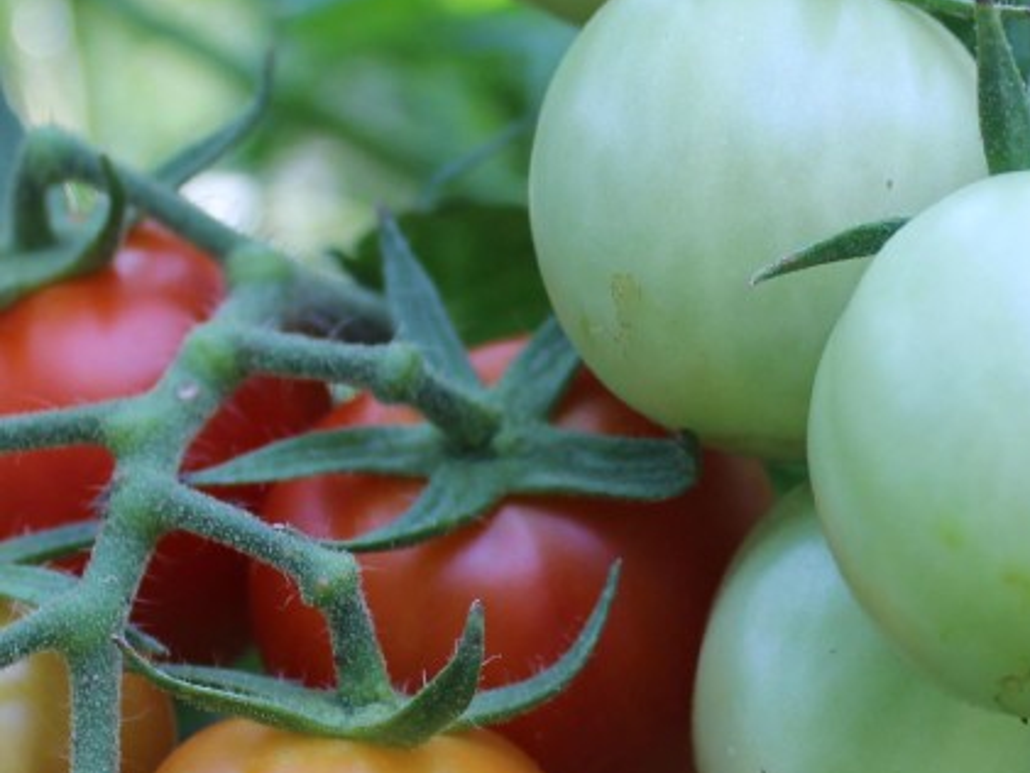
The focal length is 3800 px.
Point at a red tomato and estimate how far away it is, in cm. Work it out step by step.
Pixel: (544, 607)
Edge pixels: (270, 490), (691, 676)
Span in the image = √((691 − 270)² + (676 − 490)²) = 460 px
Real span ≈ 4.8 cm
Distance from the camera = focal length × real span ÷ span in the image = 3800 × 4.8 ÷ 460 = 39.7 cm
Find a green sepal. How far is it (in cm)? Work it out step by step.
Pixel: (326, 700)
Edge pixels: (125, 659), (470, 698)
Span in the image = √((470 − 125)² + (698 − 659)²) = 347 px
Real span ≈ 3.3 cm
Distance from the camera = focal length × real span ÷ span in the image = 3800 × 3.3 ÷ 347 = 36.1 cm
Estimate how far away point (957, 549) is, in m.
0.32
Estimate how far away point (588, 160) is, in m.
0.36
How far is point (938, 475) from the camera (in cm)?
31.9
